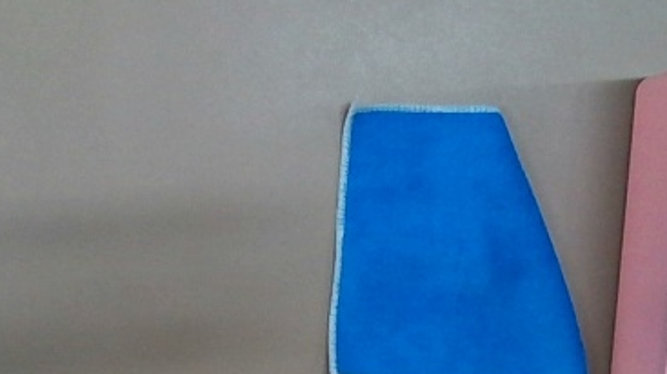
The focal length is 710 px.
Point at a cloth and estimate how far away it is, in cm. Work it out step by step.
Position in the image: (447, 271)
Edges: (336, 244), (557, 260)
Span in the image = sqrt((557 - 336)^2 + (260 - 244)^2) = 222 px
True span ≈ 18.3 cm
Depth = focal length * true span / span in the image = 710 * 18.3 / 222 = 58.5 cm
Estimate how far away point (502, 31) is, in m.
0.539
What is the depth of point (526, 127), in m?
0.555
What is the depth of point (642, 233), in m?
0.536
